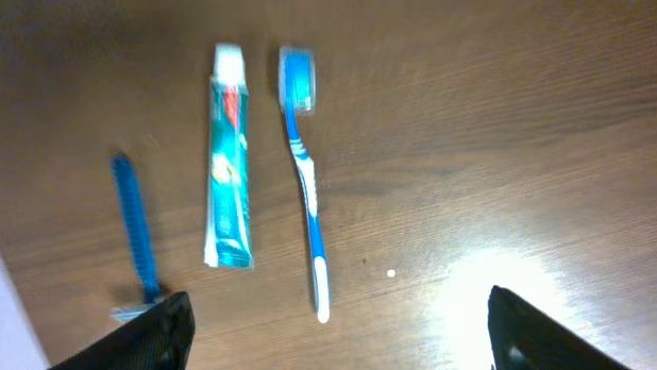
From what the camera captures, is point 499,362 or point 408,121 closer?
point 499,362

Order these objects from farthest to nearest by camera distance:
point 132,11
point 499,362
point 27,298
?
point 27,298 > point 132,11 > point 499,362

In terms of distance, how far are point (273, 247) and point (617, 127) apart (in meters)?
0.260

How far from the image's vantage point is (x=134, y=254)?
9.78 inches

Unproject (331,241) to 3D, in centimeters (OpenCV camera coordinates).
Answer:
(0.2, 4.1, 25.1)

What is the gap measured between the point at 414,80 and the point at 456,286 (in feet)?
0.503

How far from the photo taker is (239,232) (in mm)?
237

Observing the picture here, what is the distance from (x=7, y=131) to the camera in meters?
0.241

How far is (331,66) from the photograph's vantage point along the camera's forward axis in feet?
0.780

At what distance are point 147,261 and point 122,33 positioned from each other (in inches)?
6.29

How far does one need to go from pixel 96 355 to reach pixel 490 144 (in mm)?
248

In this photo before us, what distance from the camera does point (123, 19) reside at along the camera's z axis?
9.19 inches

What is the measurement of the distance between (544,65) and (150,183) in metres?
0.290

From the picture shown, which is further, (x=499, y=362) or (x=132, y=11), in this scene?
(x=132, y=11)

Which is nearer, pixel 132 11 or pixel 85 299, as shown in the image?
pixel 132 11

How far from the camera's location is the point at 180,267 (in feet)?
0.829

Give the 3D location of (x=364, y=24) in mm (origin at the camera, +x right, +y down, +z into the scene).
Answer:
(24, -109, 235)

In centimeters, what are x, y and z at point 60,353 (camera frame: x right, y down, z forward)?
(-20.5, 12.8, 26.0)

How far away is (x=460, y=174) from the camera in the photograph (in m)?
0.246

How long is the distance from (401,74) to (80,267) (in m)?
0.271

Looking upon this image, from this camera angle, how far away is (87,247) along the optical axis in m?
0.250

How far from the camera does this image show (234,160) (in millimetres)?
226

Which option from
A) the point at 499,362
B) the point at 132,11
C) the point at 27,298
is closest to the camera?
the point at 499,362
